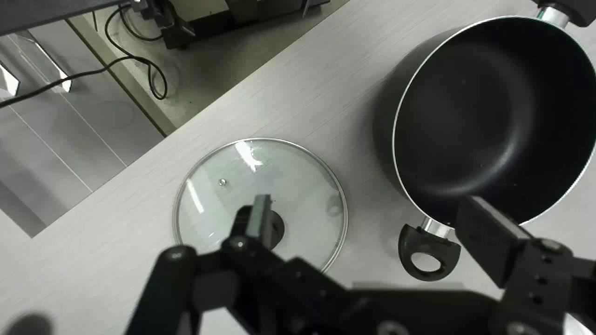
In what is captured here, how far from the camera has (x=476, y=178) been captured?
507 mm

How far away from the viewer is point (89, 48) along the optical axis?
1043 mm

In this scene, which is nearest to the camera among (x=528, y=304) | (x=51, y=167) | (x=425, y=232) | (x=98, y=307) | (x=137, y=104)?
(x=528, y=304)

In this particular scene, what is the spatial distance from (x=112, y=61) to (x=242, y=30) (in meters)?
0.486

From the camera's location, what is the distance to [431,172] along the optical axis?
506 millimetres

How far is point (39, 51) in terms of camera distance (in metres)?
0.833

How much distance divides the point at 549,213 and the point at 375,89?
0.353m

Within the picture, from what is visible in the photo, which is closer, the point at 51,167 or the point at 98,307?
the point at 98,307

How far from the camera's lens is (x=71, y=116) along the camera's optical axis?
80.1cm

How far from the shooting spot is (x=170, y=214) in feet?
1.612

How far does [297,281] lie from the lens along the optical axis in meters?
0.090

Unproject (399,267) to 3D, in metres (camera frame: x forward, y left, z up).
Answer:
(0.546, -0.160, -0.157)

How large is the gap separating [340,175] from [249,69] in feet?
3.233

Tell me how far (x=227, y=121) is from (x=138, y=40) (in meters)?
1.061

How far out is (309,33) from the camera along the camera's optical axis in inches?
17.63

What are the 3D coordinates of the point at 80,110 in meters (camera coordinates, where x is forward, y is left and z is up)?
(0.845, 0.539, 0.146)

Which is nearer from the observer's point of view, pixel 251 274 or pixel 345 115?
pixel 251 274

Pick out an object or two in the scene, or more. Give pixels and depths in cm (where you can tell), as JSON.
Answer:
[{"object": "black pot", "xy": [387, 126], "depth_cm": 40.1}, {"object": "clear glass lid", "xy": [303, 181]}]
